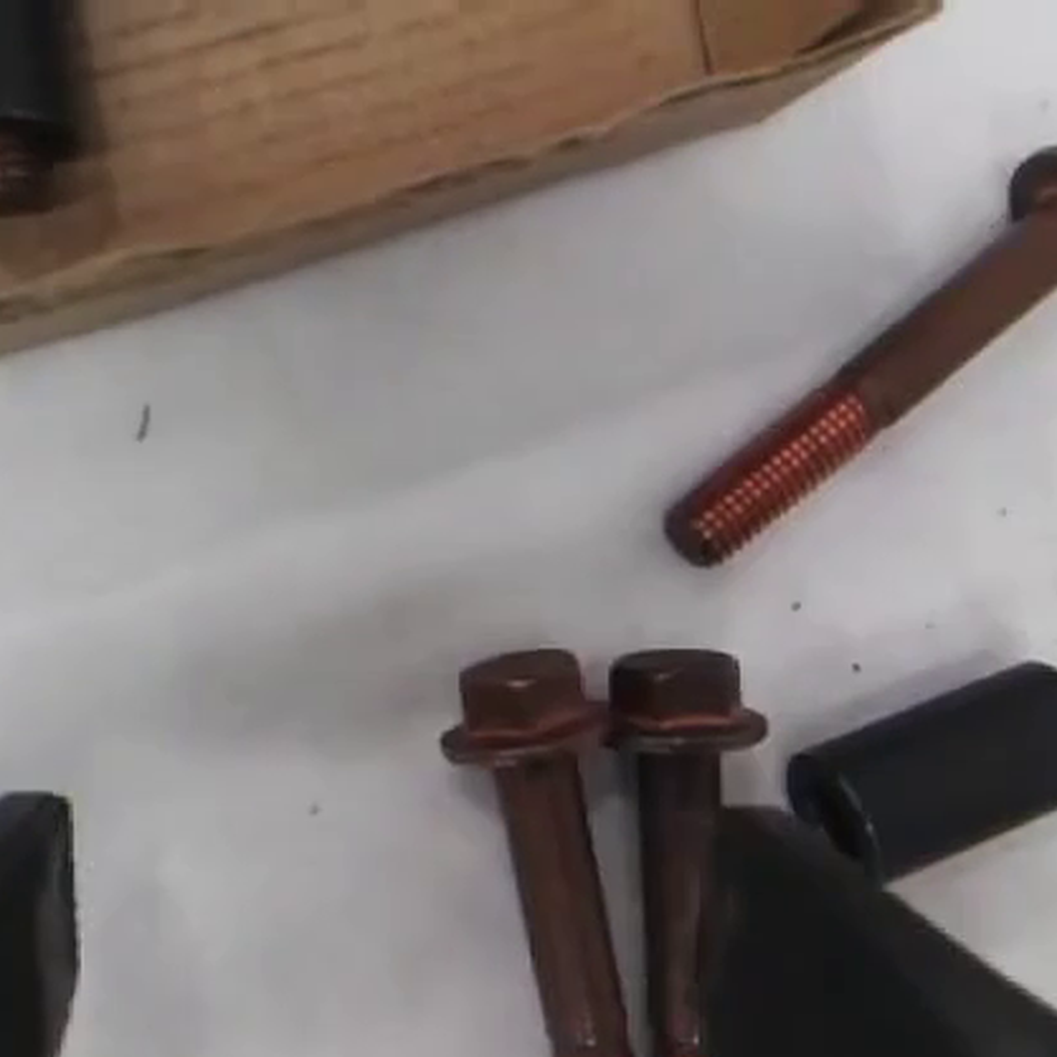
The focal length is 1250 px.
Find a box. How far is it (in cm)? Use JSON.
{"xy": [328, 150], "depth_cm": 14.9}
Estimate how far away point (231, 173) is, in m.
0.148
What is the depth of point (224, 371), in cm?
14.9
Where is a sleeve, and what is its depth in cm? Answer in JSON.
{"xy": [949, 759], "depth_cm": 14.7}
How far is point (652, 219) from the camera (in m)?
0.158
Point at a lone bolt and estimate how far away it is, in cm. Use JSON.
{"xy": [926, 353], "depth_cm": 15.4}
